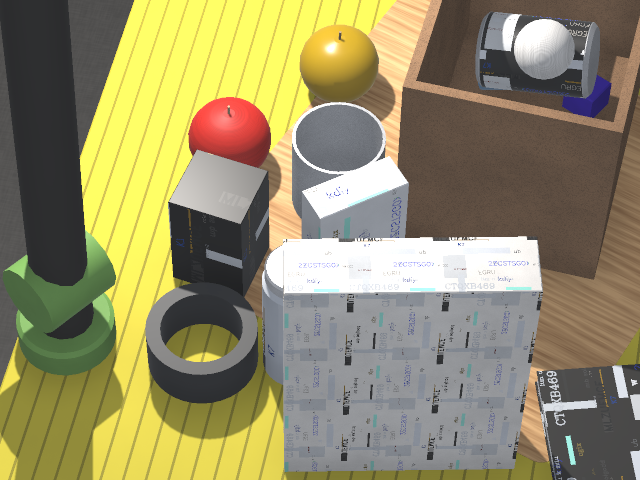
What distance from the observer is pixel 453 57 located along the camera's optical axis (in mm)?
2170

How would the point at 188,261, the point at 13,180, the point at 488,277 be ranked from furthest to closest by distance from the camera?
1. the point at 13,180
2. the point at 188,261
3. the point at 488,277

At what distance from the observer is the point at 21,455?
6.306ft

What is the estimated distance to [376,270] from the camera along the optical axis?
171.0cm

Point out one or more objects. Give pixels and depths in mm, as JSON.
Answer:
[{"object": "box", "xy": [407, 351], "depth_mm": 1764}]

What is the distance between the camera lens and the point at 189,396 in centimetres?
195.1

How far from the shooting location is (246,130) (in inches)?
81.32

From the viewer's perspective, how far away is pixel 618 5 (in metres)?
2.162

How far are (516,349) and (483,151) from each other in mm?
248

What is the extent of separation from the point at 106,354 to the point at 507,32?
492 millimetres

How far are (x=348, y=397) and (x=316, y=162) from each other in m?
0.370

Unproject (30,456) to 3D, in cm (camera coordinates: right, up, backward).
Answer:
(-26.2, -19.6, -192.1)

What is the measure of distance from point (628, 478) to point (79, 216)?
1.770 feet

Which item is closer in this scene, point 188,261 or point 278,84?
point 188,261

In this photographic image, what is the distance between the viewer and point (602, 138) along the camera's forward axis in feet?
6.187

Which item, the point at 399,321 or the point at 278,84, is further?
the point at 278,84

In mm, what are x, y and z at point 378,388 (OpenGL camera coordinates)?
(50, -126, -1808)

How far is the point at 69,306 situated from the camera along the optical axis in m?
1.900
